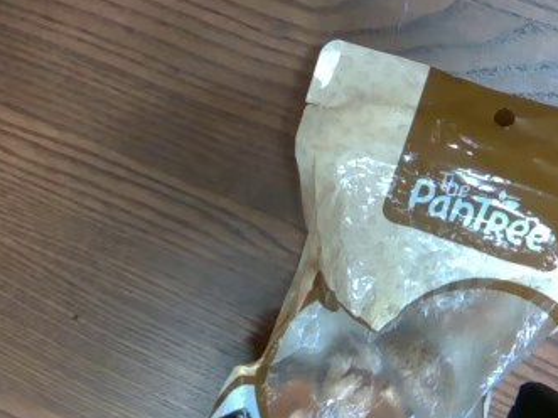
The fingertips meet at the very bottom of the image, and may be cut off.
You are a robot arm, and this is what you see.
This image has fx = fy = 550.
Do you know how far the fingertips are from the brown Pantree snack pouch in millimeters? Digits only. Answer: 156
